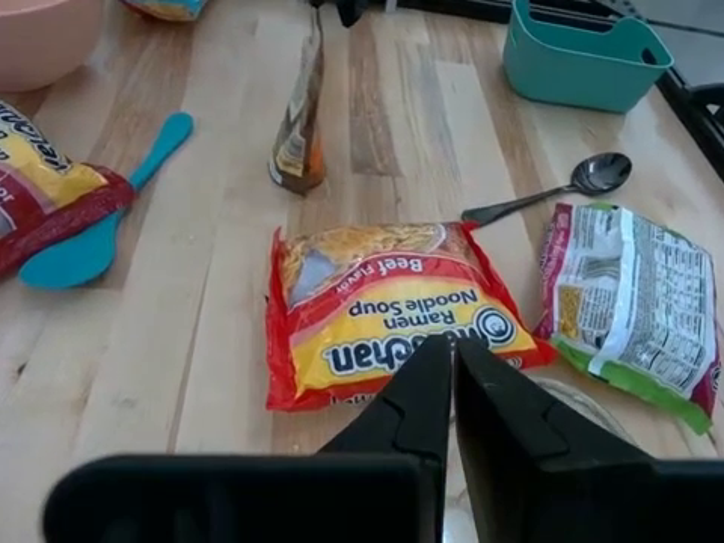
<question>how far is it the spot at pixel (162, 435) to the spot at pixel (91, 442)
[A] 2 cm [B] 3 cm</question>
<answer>B</answer>
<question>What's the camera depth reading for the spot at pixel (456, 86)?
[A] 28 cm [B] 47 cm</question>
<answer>B</answer>
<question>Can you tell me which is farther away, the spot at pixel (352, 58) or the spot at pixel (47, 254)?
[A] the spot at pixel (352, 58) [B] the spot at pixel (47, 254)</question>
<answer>A</answer>
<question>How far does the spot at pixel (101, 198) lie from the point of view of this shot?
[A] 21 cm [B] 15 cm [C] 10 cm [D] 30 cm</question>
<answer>D</answer>
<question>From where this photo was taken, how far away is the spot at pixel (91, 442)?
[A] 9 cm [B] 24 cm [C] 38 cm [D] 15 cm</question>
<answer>B</answer>
